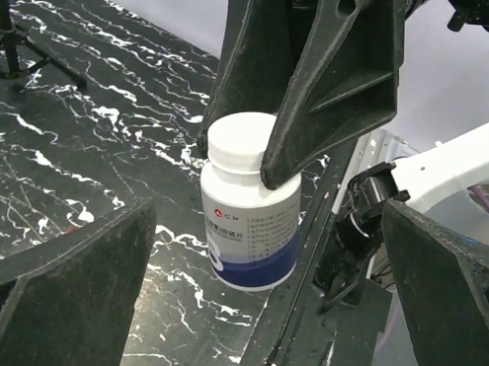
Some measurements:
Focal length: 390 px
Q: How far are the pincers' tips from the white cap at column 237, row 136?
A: 4.2 cm
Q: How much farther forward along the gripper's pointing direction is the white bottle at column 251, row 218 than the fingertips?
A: 1.3 cm
